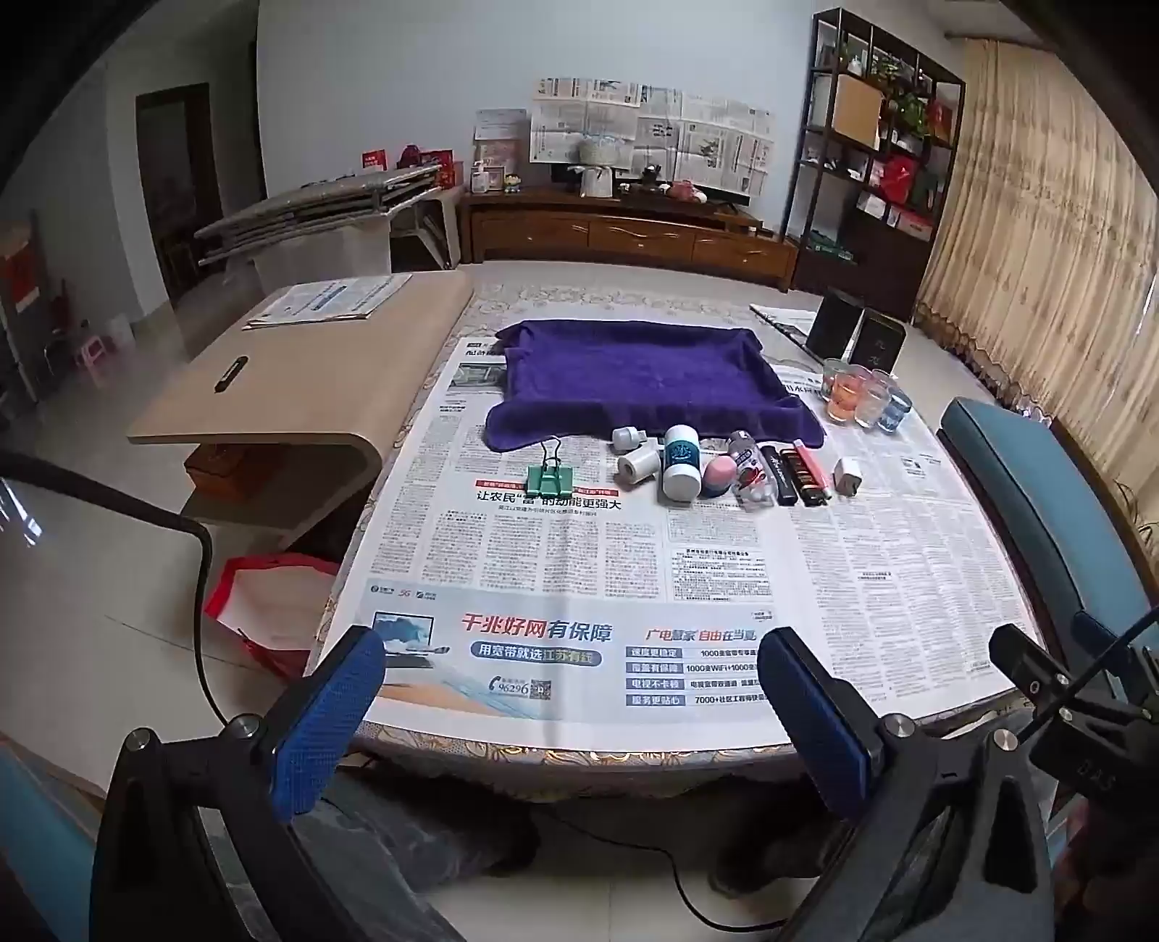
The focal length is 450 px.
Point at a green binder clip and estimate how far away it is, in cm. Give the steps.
Location: (549, 475)
Edges: (526, 471), (573, 471)
Span in the image = 573 - 526 = 47 px
Real span ≈ 4.4 cm
Distance = focal length · real span / span in the image = 450 · 4.4 / 47 = 42.1 cm
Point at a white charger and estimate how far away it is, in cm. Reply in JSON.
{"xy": [846, 477], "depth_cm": 39.5}
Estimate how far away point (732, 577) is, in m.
0.341
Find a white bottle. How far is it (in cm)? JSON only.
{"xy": [681, 464], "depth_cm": 39.1}
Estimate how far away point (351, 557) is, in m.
0.359
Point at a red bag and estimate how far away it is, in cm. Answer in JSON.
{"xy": [269, 602], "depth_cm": 55.9}
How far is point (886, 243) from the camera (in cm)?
187.0
